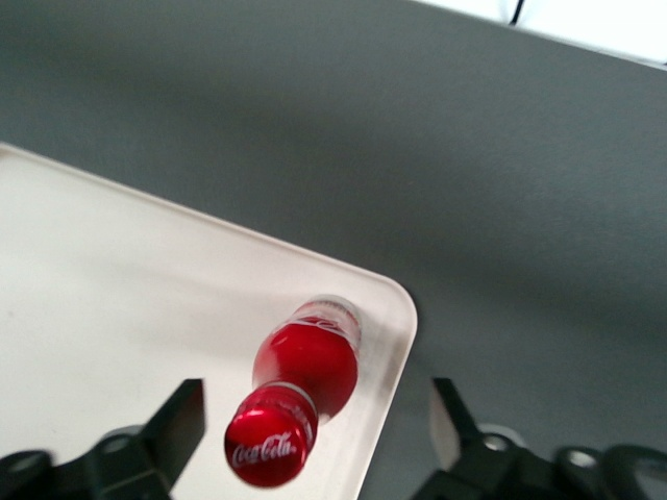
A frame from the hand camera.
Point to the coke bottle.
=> column 297, row 391
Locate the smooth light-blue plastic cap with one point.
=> The camera can't see the smooth light-blue plastic cap from here.
